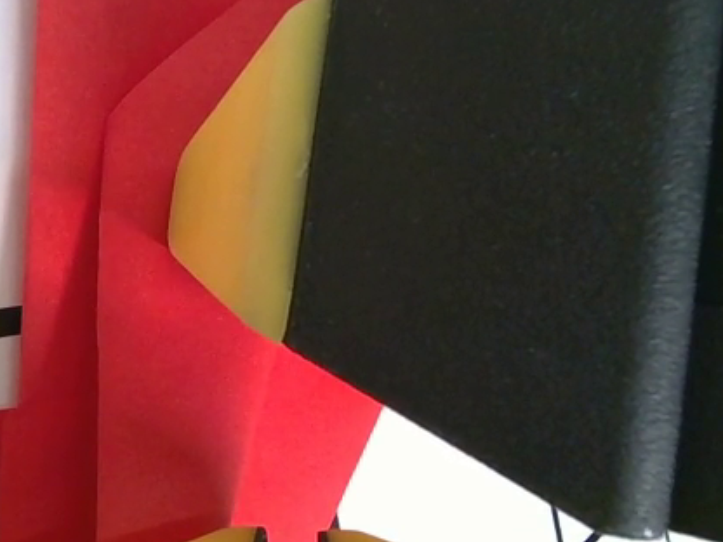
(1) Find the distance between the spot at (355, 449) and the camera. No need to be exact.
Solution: 14cm.
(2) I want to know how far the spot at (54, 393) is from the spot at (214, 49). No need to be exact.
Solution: 7cm.
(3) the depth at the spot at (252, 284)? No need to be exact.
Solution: 7cm.
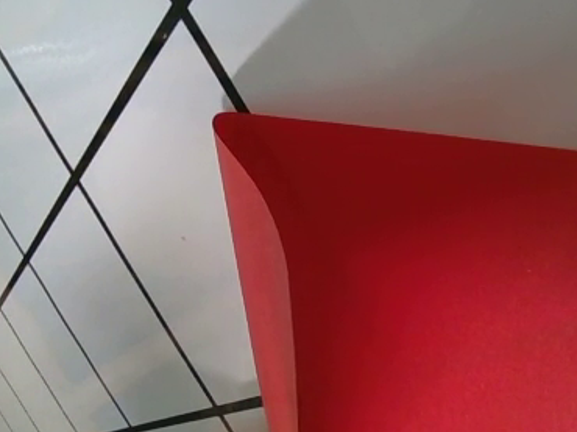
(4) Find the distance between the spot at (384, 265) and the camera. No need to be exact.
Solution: 12cm.
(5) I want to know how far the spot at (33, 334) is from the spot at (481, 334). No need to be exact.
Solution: 30cm.
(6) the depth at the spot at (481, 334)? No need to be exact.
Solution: 11cm.
